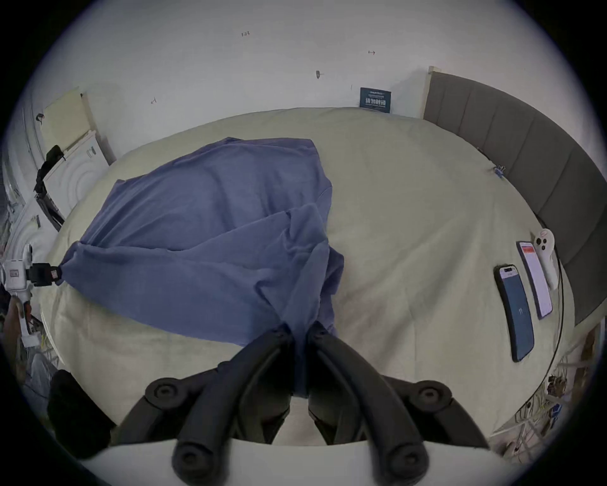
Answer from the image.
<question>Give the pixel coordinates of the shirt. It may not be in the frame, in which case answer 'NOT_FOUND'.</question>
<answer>(210, 230)</answer>
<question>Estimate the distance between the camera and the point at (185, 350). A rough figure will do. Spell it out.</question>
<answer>Fourteen centimetres.</answer>
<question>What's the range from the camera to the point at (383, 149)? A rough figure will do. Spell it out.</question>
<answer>Thirty-five centimetres.</answer>
